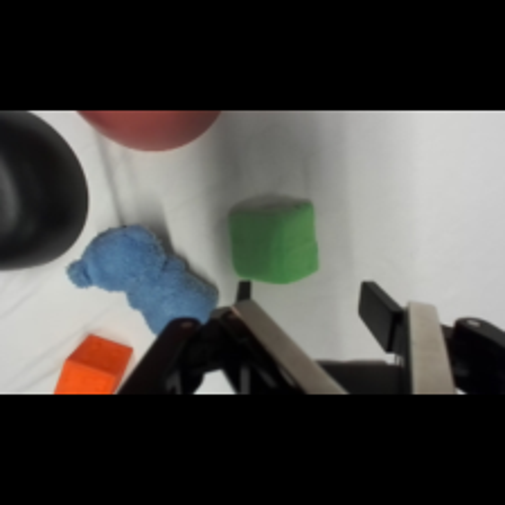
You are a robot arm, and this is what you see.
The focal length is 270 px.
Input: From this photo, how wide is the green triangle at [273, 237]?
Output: About 9.5 centimetres.
